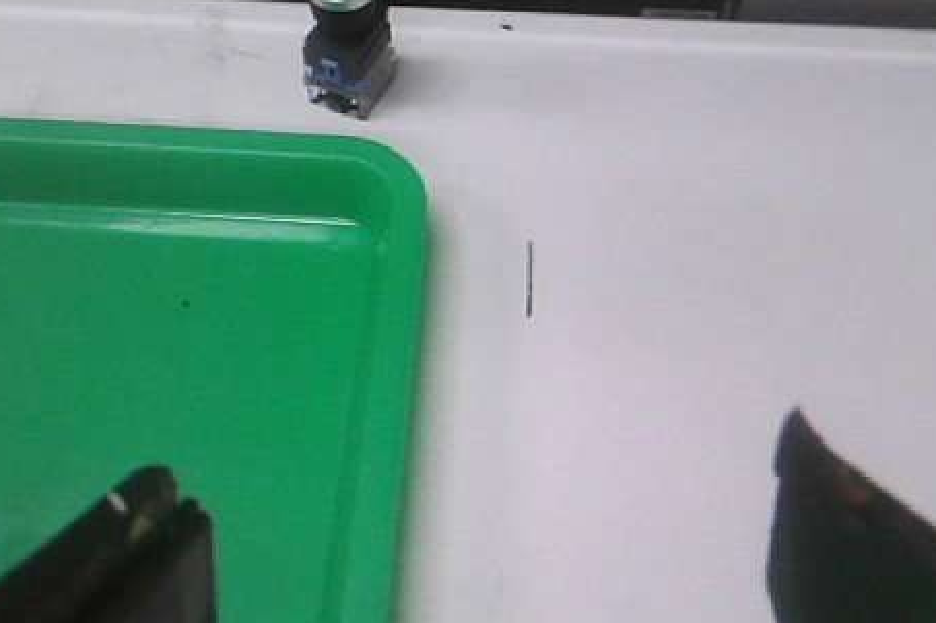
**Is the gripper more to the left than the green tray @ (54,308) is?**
no

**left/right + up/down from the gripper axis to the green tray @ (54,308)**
Left by 165 millimeters; down by 89 millimeters.

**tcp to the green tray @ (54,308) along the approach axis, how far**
Roughly 267 millimeters.

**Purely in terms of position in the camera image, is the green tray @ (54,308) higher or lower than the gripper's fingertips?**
Higher.

